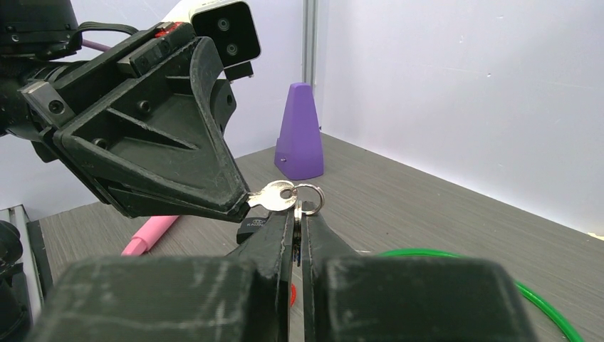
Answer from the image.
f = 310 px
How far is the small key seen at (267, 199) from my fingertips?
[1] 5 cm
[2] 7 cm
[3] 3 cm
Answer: 3
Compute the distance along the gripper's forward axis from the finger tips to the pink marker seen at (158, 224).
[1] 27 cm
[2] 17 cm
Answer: 2
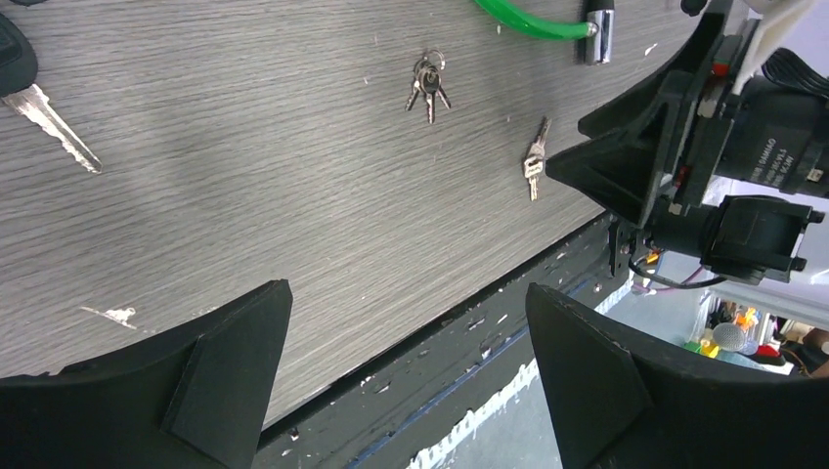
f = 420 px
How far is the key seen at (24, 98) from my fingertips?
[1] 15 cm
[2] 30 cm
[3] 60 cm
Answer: 1
